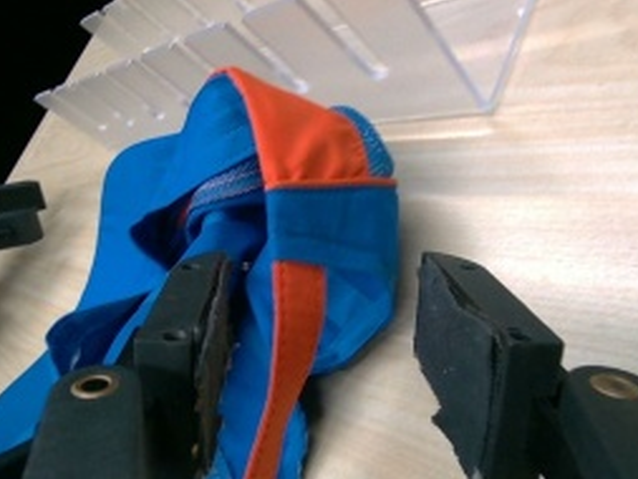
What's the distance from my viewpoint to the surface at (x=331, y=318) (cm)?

16.7 cm.

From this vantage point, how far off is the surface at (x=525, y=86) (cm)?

19.1 cm.

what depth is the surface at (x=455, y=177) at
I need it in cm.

19.0 cm.

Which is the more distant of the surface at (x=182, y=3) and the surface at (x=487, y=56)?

The surface at (x=182, y=3).

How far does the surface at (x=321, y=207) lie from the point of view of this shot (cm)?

14.9 cm.

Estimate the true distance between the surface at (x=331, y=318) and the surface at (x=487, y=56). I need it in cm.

11.5 cm.

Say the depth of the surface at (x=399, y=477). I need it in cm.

15.0 cm.

